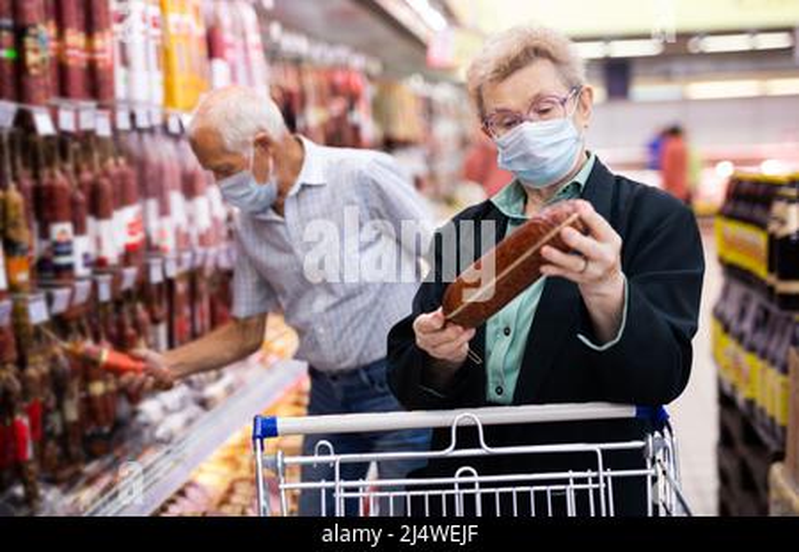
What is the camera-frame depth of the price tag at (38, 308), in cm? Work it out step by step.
Edges: (35, 293), (40, 324)
Actual size across the line of sight ≈ 7.8 cm
Size in the image = sqrt((40 - 35)^2 + (324 - 293)^2) = 31 px
Focal length ≈ 1200 px
Depth = focal length * actual size / size in the image = 1200 * 7.8 / 31 = 301.9 cm
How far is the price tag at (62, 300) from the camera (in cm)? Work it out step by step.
Edges: (60, 287), (60, 313)
Actual size across the line of sight ≈ 6.8 cm
Size in the image = 313 - 287 = 26 px
Depth = focal length * actual size / size in the image = 1200 * 6.8 / 26 = 313.8 cm
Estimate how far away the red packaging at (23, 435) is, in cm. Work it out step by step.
Edges: (21, 413), (25, 462)
Actual size across the line of sight ≈ 11.9 cm
Size in the image = sqrt((25 - 21)^2 + (462 - 413)^2) = 49 px
Depth = focal length * actual size / size in the image = 1200 * 11.9 / 49 = 291.4 cm
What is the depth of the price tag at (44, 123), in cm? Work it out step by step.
Edges: (39, 106), (47, 135)
Actual size across the line of sight ≈ 7.3 cm
Size in the image = sqrt((47 - 39)^2 + (135 - 106)^2) = 30 px
Depth = focal length * actual size / size in the image = 1200 * 7.3 / 30 = 292.0 cm
